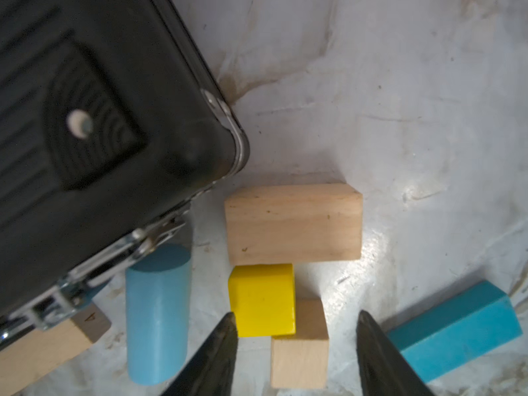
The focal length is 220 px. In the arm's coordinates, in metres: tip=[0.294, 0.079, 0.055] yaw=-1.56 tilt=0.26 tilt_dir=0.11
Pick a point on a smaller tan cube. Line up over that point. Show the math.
Smaller tan cube: at (299, 347)
Spot straight below the gripper: (299, 305)
Offset right in the image ≈ 0.000 m
Offset up in the image ≈ -0.022 m
Image right, in the arm's axes = (cos(yaw), sin(yaw)) = (cos(-1.56), sin(-1.56)) = (0.011, -1.000)
Image up, in the arm's axes = (-sin(yaw), cos(yaw)) = (1.000, 0.011)
Move = offset right × image right + offset up × image up = 0.000 × (0.011, -1.000) + (-0.022) × (1.000, 0.011) = (-0.022, 0.000) m
Target = tip + move = (0.294, 0.079) + (-0.022, 0.000) = (0.272, 0.079) m
Length of the move = √((-0.022)² + 0.000²) = 0.022 m
Lined up before moving (within 0.02 m)? 0.022 ≥ 0.02, so no
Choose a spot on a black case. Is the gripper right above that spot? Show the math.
Black case: at (87, 138)
Spot straight below the gripper: (299, 305)
Offset right in the image ≈ -0.054 m
Offset up in the image ≈ 0.071 m
Image right, in the arm's axes = (cos(yaw), sin(yaw)) = (cos(-1.56), sin(-1.56)) = (0.011, -1.000)
Image up, in the arm's axes = (-sin(yaw), cos(yaw)) = (1.000, 0.011)
Move = offset right × image right + offset up × image up = -0.054 × (0.011, -1.000) + 0.071 × (1.000, 0.011) = (0.070, 0.055) m
Target = tip + move = (0.294, 0.079) + (0.070, 0.055) = (0.364, 0.134) m
Length of the move = √(0.070² + 0.055²) = 0.089 m
Lined up (within 0.02 m)? 0.089 ≥ 0.02, so no
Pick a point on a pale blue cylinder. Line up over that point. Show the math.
Pale blue cylinder: at (158, 310)
Spot straight below the gripper: (299, 305)
Offset right in the image ≈ -0.069 m
Offset up in the image ≈ -0.004 m
Image right, in the arm's axes = (cos(yaw), sin(yaw)) = (cos(-1.56), sin(-1.56)) = (0.011, -1.000)
Image up, in the arm's axes = (-sin(yaw), cos(yaw)) = (1.000, 0.011)
Move = offset right × image right + offset up × image up = -0.069 × (0.011, -1.000) + (-0.004) × (1.000, 0.011) = (-0.005, 0.069) m
Target = tip + move = (0.294, 0.079) + (-0.005, 0.069) = (0.289, 0.148) m
Length of the move = √((-0.005)² + 0.069²) = 0.069 m
Lined up before moving (within 0.02 m)? 0.069 ≥ 0.02, so no
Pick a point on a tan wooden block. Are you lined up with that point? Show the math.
Tan wooden block: at (293, 223)
Spot straight below the gripper: (299, 305)
Offset right in the image ≈ -0.004 m
Offset up in the image ≈ 0.038 m
Image right, in the arm's axes = (cos(yaw), sin(yaw)) = (cos(-1.56), sin(-1.56)) = (0.011, -1.000)
Image up, in the arm's axes = (-sin(yaw), cos(yaw)) = (1.000, 0.011)
Move = offset right × image right + offset up × image up = -0.004 × (0.011, -1.000) + 0.038 × (1.000, 0.011) = (0.038, 0.004) m
Target = tip + move = (0.294, 0.079) + (0.038, 0.004) = (0.332, 0.083) m
Length of the move = √(0.038² + 0.004²) = 0.038 m
Lined up (within 0.02 m)? 0.038 ≥ 0.02, so no
